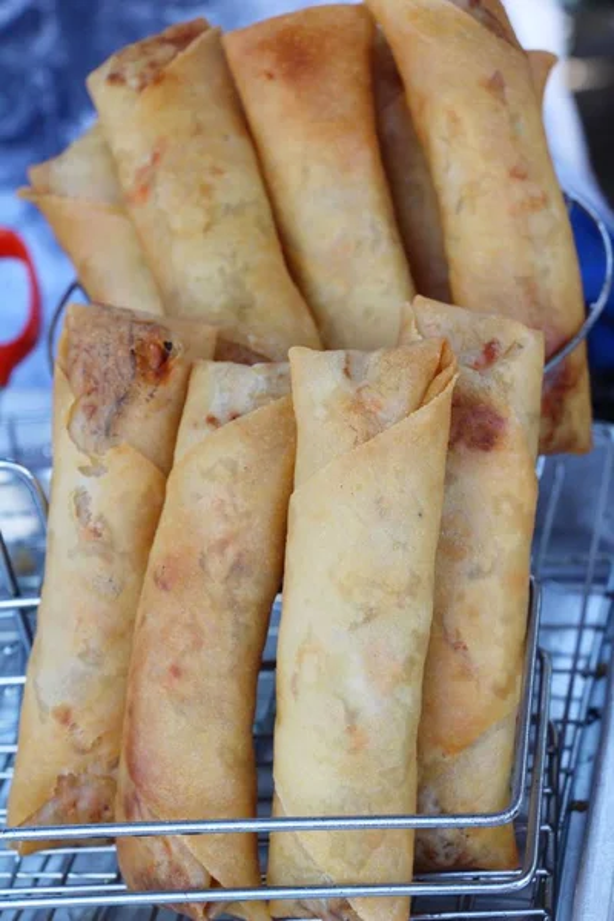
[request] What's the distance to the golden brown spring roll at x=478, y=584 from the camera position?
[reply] 407 millimeters
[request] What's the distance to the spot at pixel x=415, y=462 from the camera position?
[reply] 390 millimeters
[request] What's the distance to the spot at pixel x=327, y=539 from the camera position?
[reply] 392 millimeters
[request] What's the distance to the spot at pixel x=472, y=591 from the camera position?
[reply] 407 millimeters
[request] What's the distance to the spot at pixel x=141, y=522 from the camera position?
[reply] 434 millimeters
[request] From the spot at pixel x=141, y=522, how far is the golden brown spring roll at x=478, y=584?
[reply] 84 millimeters
